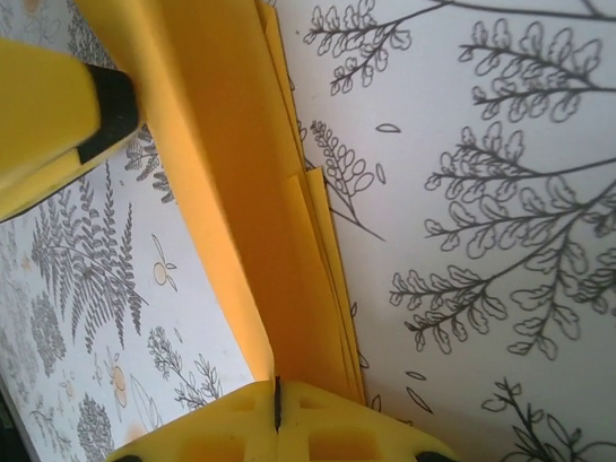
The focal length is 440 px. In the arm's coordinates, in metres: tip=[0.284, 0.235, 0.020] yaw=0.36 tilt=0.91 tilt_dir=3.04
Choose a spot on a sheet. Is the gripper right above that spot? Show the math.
Sheet: pixel (461, 93)
Where the gripper would land: (311, 388)
Gap right in the image ≈ 0.035 m
Gap up in the image ≈ 0.058 m
Image right, in the arm's axes = (cos(yaw), sin(yaw)) = (cos(0.36), sin(0.36)) = (0.936, 0.352)
Image up, in the arm's axes = (-sin(yaw), cos(yaw)) = (-0.352, 0.936)
Move = gap right × image right + gap up × image up = 0.035 × (0.936, 0.352) + 0.058 × (-0.352, 0.936) = (0.012, 0.067) m
Target = tip + move = (0.284, 0.235) + (0.012, 0.067) = (0.296, 0.302) m
Distance to move = √(0.012² + 0.067²) = 0.068 m
Lined up (within 0.02 m)? 0.068 ≥ 0.02, so no
